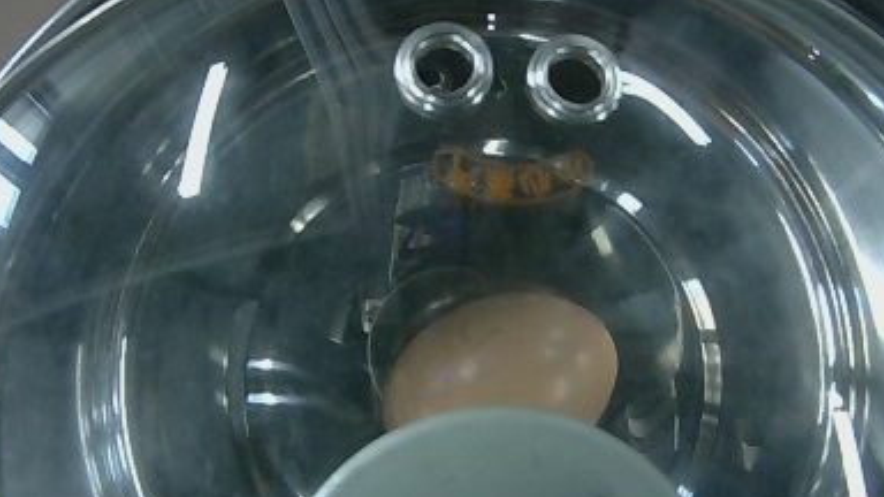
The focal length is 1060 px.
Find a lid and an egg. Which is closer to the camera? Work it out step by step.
Lid: at (141, 334), depth ≈ 23.2 cm
Egg: at (498, 357), depth ≈ 26.0 cm
Compare the depths: 23.2 < 26.0
Answer: lid
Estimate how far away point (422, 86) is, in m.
0.221
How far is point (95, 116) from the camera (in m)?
0.196
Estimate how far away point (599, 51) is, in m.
0.214
